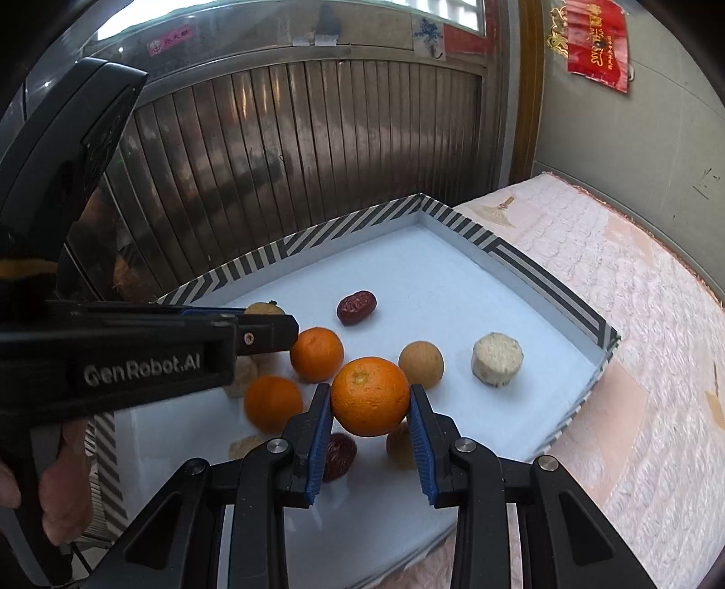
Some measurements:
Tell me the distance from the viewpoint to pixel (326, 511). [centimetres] roughly 11.5 cm
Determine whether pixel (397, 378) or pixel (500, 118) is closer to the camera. pixel (397, 378)
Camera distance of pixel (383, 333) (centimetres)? roughly 18.8 cm
